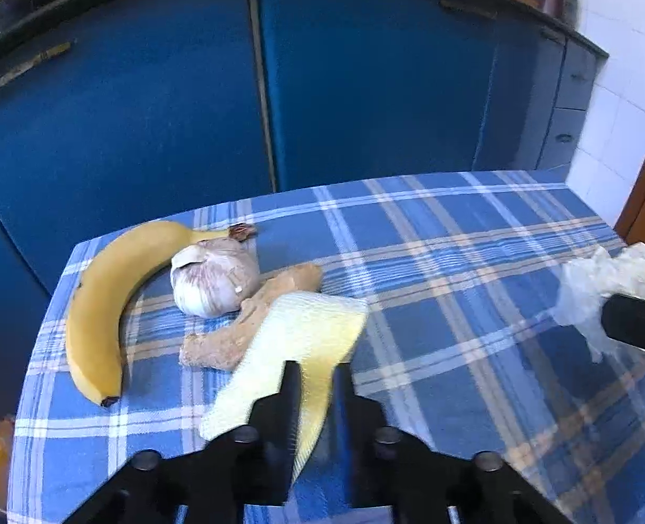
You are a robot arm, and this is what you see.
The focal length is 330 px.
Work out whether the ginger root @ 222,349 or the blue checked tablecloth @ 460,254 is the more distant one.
The blue checked tablecloth, by depth.
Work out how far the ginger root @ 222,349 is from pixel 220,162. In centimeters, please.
Approximately 30.7 centimeters.
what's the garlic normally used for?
flavouring food
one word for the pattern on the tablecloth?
plaid
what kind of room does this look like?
a kitchen
